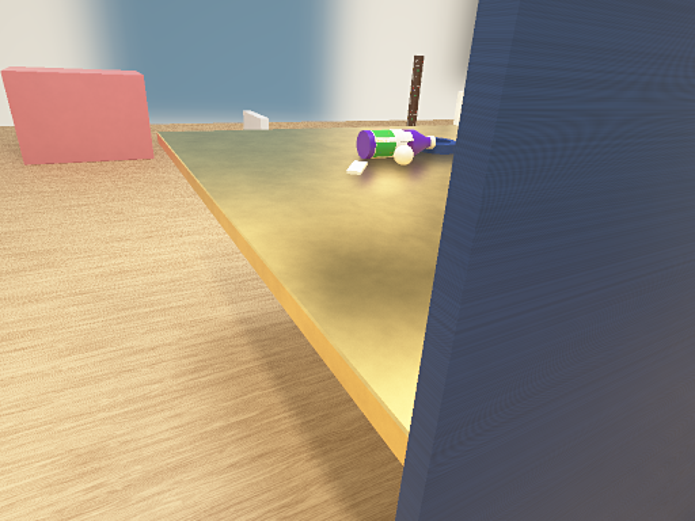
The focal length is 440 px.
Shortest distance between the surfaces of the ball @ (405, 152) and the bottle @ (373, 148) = 0.023 m
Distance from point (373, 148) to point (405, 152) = 0.074 m
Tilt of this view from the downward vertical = 65°
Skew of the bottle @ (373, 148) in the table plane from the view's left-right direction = 27°
